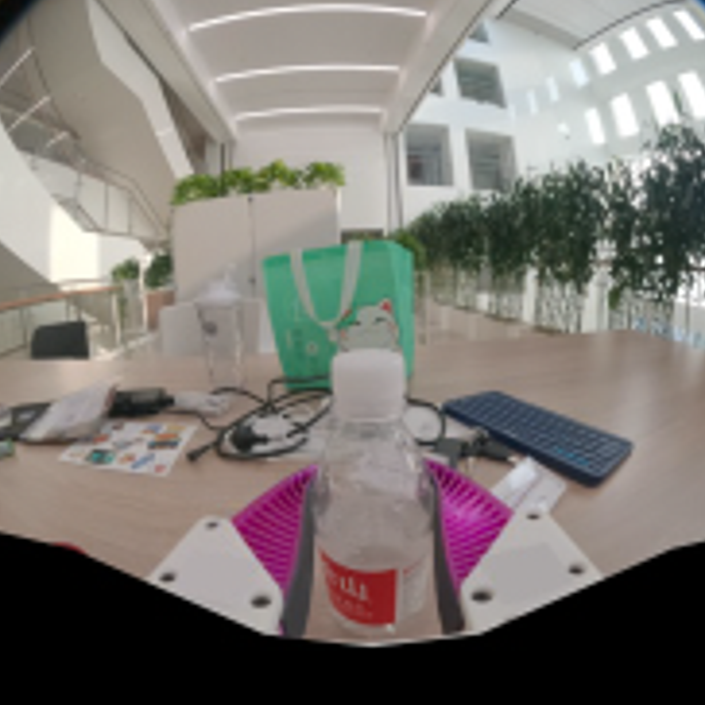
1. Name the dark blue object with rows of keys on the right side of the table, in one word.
Keyboard
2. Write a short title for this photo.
Bottle Between Magenta Gripper Fingers
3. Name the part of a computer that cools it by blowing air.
The fan
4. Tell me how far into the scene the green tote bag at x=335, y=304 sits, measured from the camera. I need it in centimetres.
56.3 cm
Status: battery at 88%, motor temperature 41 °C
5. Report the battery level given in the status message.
88%
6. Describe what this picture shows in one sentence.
A gripper with magenta ribbed fingers is around a clear bottle with a red label at a wooden table holding a green bag, cables and a keyboard, in a bright building with plants.
